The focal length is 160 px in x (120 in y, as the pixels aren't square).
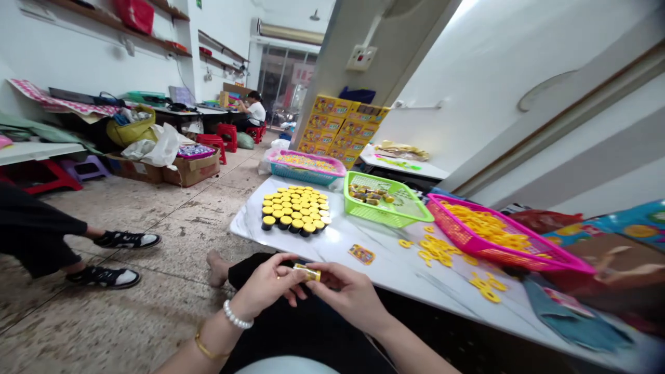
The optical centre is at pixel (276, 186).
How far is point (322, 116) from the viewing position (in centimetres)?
76.5

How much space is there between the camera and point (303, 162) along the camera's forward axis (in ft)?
2.658

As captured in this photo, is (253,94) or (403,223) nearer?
(403,223)

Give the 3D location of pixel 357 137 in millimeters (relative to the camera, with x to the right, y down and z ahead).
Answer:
(397, -319, 798)

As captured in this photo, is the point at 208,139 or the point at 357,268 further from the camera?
the point at 208,139

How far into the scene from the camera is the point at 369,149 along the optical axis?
56.83 inches

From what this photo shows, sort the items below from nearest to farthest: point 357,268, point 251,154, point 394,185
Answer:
1. point 357,268
2. point 394,185
3. point 251,154

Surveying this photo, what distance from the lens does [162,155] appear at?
1229 mm

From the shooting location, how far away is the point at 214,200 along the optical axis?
60.57 inches

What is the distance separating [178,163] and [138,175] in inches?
18.58

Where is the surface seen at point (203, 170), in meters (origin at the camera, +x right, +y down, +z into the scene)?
(-0.743, -0.216, 1.632)

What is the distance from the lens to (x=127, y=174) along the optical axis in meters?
1.529

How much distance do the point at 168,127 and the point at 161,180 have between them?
2.231 feet

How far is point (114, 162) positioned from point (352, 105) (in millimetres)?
1931

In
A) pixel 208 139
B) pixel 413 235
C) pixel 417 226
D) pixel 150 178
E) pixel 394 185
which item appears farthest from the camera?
pixel 208 139

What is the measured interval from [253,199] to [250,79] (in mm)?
4714

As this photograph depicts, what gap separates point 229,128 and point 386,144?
6.880 ft

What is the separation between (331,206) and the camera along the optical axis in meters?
0.601

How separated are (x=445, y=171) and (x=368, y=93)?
1.504 m

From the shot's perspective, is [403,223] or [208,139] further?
[208,139]

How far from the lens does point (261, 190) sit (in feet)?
1.981

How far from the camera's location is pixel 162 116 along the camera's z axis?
5.970 feet

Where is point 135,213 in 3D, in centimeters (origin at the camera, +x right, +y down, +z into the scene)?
(-109.1, 27.4, 125.2)
